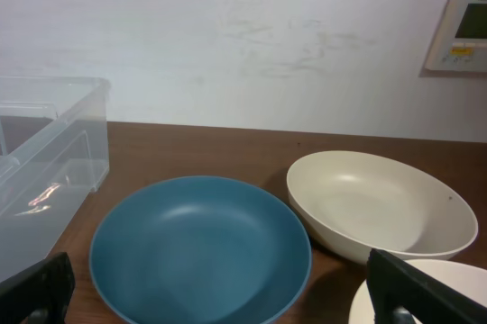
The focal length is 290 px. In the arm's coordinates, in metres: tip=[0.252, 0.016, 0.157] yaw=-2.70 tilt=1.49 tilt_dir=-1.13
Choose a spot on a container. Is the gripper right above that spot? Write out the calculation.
Container: pixel (18, 157)
Spot straight below the gripper: below the picture
Offset right in the picture ≈ -0.156 m
Offset up in the picture ≈ 0.137 m
Picture right, in the arm's axes = (cos(yaw), sin(yaw)) = (cos(-2.70), sin(-2.70)) = (-0.904, -0.427)
Picture up, in the arm's axes = (-sin(yaw), cos(yaw)) = (0.427, -0.904)
Move = offset right × picture right + offset up × picture up = -0.156 × (-0.904, -0.427) + 0.137 × (0.427, -0.904) = (0.200, -0.057) m
Target = tip + move = (0.252, 0.016) + (0.200, -0.057) = (0.452, -0.041) m
Distance to move = √(0.200² + (-0.057)²) = 0.208 m
Lined up (within 0.02 m)? 0.208 ≥ 0.02, so no
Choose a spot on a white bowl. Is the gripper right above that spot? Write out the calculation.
White bowl: pixel (371, 203)
Spot straight below the gripper: below the picture
Offset right in the picture ≈ 0.220 m
Offset up in the picture ≈ 0.260 m
Picture right, in the arm's axes = (cos(yaw), sin(yaw)) = (cos(-2.70), sin(-2.70)) = (-0.904, -0.427)
Picture up, in the arm's axes = (-sin(yaw), cos(yaw)) = (0.427, -0.904)
Move = offset right × picture right + offset up × picture up = 0.220 × (-0.904, -0.427) + 0.260 × (0.427, -0.904) = (-0.088, -0.329) m
Target = tip + move = (0.252, 0.016) + (-0.088, -0.329) = (0.164, -0.313) m
Distance to move = √((-0.088)² + (-0.329)²) = 0.341 m
Lined up (within 0.02 m)? 0.341 ≥ 0.02, so no
